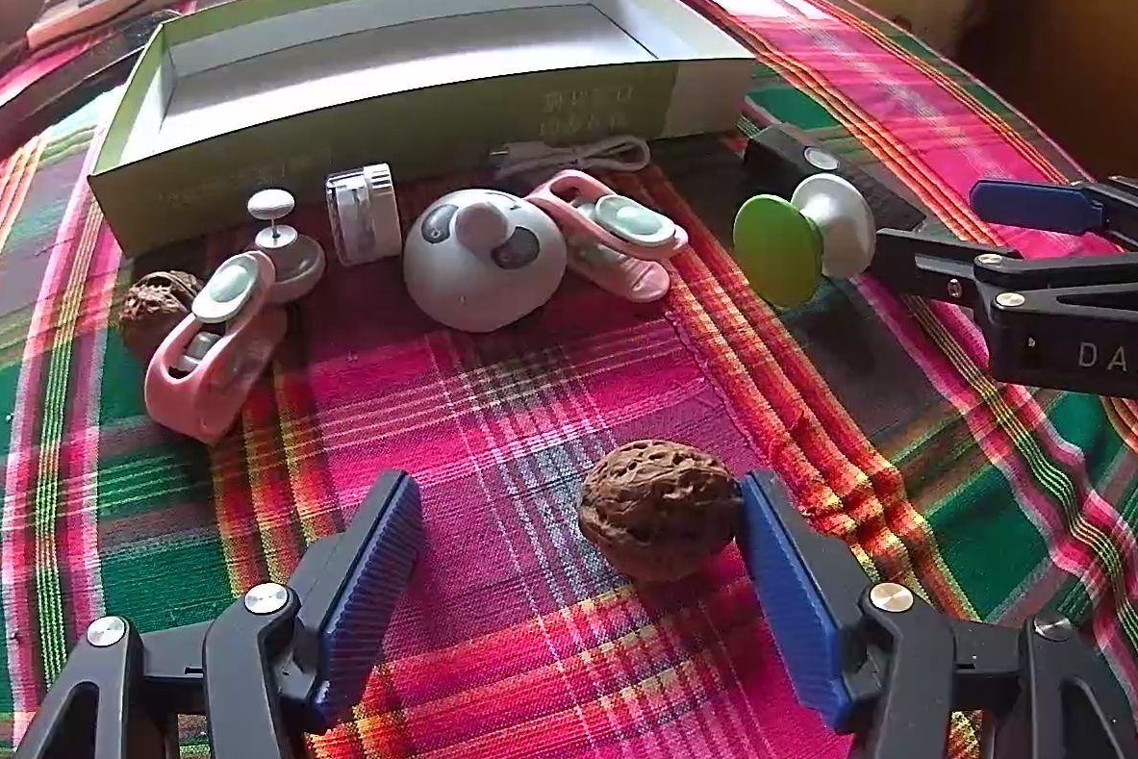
Compare the depth of the wrinkled walnut and the pin; which is closer to the camera?
[1] the wrinkled walnut [2] the pin
[1]

Exceeds 0.06 m in width: the wrinkled walnut?
[1] Yes [2] No
[2]

Say which is more distant from the camera: the small white jar or the plaid tablecloth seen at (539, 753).
[1] the small white jar [2] the plaid tablecloth
[1]

What is the distance between the camera and the white dome-shaped gadget?
[1] 0.148 m [2] 0.415 m [3] 0.248 m [4] 0.088 m
[1]

Can you tell how far the open green-sided cardboard box is from the camera?
[1] 0.029 m [2] 0.159 m [3] 0.090 m [4] 0.051 m
[2]

